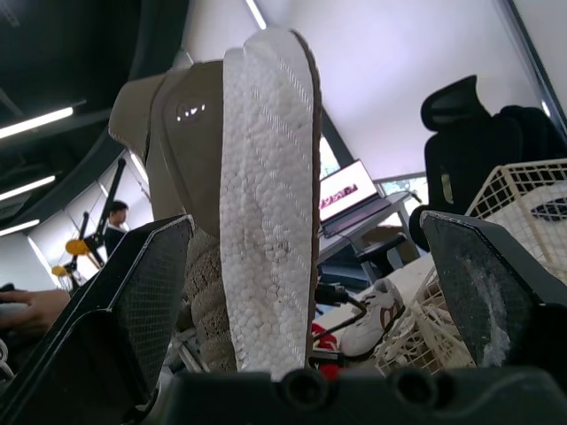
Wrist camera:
Estimate the distance between the camera and the spot at [432, 195]. Roughly is fine. Tell me briefly.
Answer: Estimated at 135 cm.
Camera-wise, the spot at [181, 295] or the spot at [488, 243], which is closer? Tell me briefly.
Answer: The spot at [488, 243] is closest.
What's the camera's distance to the spot at [249, 198]? Roughly is fine. Tell me briefly.
Answer: Looks like 13 cm.
If I'm looking through this camera, how far away is the spot at [538, 272]? Roughly is fine. Tell me briefly.
Answer: Looks like 6 cm.
Estimate the camera's range to the spot at [525, 307]. Roughly is fine. Tell me briefly.
Answer: The camera is 6 cm from the spot at [525, 307].
Range to the spot at [151, 384]? Roughly is fine. Tell me briefly.
Answer: It's about 7 cm away.
Please estimate how far the spot at [432, 195] lies from the spot at [181, 295]. Roughly is fine. Tell me briefly.
Answer: Approximately 140 cm.
How far is the spot at [151, 384] away from the spot at [249, 198]? Roughly is fine. Tell me briefly.
Answer: It comes to 7 cm.
